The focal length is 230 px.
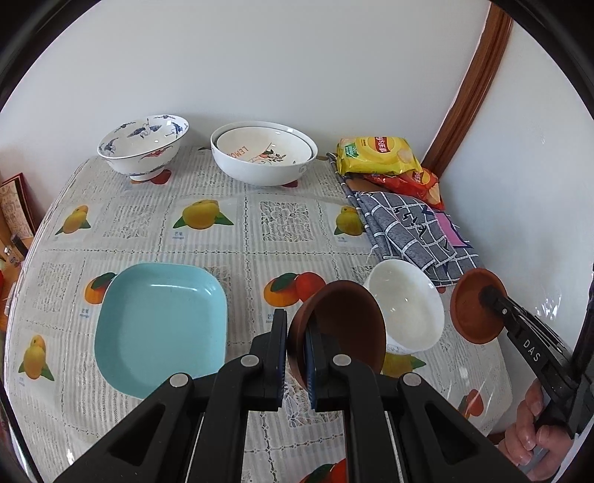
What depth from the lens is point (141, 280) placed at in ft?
0.72

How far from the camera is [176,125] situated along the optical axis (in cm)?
35.8

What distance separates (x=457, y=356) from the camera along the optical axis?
0.905 feet

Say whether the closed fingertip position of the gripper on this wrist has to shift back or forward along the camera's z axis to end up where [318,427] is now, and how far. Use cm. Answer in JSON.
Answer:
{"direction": "forward", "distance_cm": 6.2}

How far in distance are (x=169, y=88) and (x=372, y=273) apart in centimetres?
51.6

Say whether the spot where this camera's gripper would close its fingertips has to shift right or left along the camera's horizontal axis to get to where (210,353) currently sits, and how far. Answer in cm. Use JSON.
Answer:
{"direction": "left", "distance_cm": 8.3}

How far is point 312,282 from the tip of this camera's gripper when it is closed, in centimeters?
17.2

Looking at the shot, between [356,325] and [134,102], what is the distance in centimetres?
56.8

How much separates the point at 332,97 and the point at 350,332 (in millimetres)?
511

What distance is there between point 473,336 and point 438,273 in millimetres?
206

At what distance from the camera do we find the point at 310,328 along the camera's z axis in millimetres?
98

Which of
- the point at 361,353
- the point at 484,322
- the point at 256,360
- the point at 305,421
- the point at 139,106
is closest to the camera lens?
the point at 256,360

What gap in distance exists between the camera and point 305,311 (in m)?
0.11

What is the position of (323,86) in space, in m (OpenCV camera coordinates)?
(0.066, -0.383, 0.398)

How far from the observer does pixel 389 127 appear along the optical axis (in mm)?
506

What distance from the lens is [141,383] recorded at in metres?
0.17

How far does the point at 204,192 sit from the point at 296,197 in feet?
0.53

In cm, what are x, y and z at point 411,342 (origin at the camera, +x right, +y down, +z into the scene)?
(15.2, 10.8, 25.2)

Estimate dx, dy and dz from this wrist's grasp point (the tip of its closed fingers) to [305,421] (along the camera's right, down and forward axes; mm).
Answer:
(13, 135, 65)

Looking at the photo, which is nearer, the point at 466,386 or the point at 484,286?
the point at 484,286

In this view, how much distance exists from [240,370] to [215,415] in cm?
2.2

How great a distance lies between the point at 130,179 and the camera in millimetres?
340

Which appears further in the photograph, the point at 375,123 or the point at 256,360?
the point at 375,123

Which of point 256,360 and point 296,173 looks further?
point 296,173

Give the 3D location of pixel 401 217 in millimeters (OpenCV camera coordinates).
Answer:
(198, -75, 382)

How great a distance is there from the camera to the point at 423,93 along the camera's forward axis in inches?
16.33

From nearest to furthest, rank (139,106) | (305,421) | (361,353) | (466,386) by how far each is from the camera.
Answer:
(361,353)
(305,421)
(466,386)
(139,106)
